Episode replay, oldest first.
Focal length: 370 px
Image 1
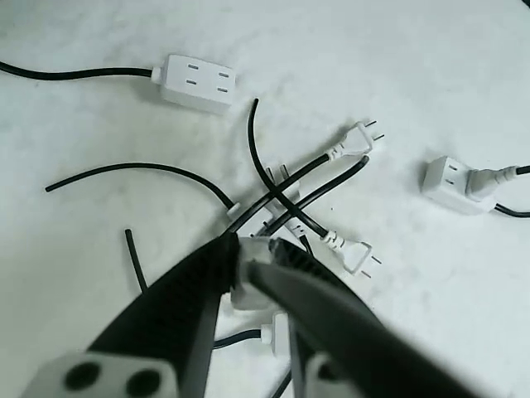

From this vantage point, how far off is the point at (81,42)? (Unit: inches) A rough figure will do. about 10 inches
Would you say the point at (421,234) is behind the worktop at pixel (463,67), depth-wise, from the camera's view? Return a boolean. false
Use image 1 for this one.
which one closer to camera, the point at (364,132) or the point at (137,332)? the point at (137,332)
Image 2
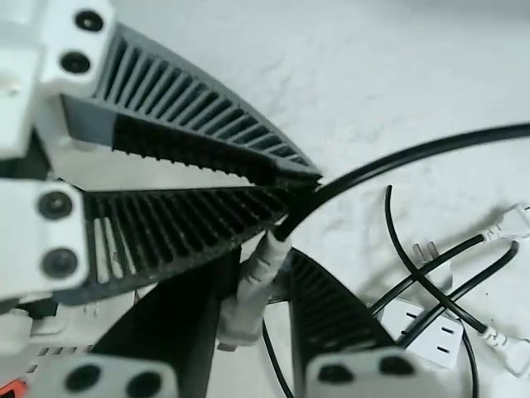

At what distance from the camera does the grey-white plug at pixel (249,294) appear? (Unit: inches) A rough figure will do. about 5 inches
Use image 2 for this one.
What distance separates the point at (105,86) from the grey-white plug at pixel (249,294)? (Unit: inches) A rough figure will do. about 3 inches
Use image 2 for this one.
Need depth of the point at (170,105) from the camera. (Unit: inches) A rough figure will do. about 4 inches
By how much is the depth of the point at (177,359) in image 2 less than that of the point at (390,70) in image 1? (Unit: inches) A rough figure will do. 9 inches
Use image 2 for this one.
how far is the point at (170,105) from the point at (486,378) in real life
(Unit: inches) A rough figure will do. about 10 inches
